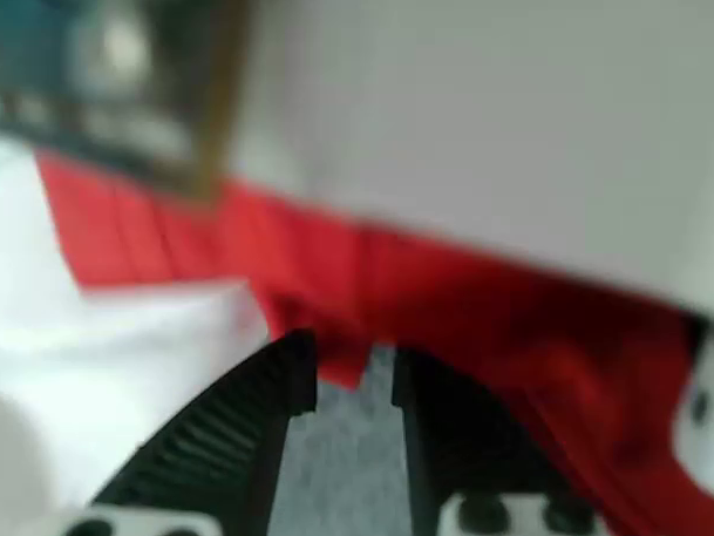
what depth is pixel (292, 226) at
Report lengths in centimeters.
Roughly 12 cm from the viewpoint.
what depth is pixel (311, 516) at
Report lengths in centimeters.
Roughly 15 cm from the viewpoint.
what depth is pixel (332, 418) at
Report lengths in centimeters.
Roughly 15 cm from the viewpoint.
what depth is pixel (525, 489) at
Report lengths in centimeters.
Roughly 8 cm from the viewpoint.
